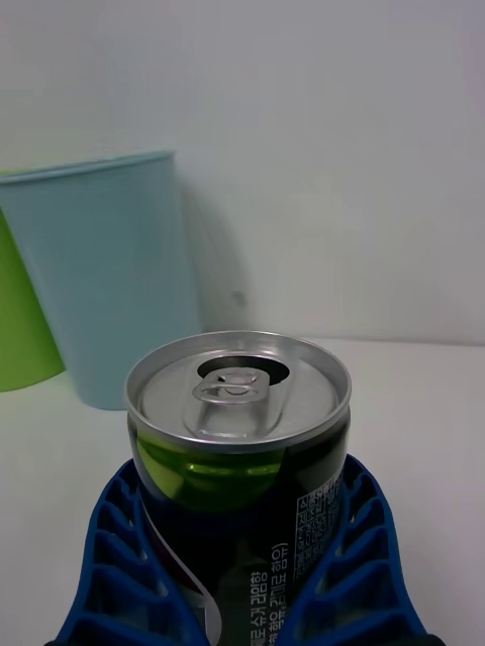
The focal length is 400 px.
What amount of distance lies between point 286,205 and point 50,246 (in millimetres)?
234

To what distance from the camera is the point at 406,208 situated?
0.38 m

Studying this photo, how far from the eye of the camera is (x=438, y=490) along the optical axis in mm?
265

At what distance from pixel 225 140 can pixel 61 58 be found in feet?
0.67

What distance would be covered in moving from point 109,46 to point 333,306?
0.36m

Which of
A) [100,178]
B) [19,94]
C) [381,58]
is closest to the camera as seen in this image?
[100,178]

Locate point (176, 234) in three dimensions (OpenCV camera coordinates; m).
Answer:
(-0.057, -0.084, 0.367)

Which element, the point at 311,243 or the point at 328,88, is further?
the point at 311,243

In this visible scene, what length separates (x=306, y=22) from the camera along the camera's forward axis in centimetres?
34.2

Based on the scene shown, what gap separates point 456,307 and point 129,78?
1.360 ft

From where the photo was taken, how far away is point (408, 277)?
410mm

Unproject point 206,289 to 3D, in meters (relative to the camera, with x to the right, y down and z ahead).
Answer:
(-0.039, -0.046, 0.494)

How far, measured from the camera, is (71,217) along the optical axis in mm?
305

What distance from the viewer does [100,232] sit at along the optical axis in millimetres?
315

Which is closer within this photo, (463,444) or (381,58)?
(463,444)

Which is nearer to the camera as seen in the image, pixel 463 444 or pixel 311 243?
pixel 463 444

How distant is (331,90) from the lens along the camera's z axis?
35.7cm

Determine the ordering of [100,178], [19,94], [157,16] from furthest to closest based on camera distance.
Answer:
[19,94] > [157,16] > [100,178]

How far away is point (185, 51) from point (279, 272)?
23.9 centimetres

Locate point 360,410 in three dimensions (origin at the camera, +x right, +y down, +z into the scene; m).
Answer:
(0.107, 0.074, 0.348)

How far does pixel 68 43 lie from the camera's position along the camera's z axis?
413mm

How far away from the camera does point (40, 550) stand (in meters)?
0.26

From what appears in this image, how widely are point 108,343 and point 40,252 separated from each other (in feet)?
0.31
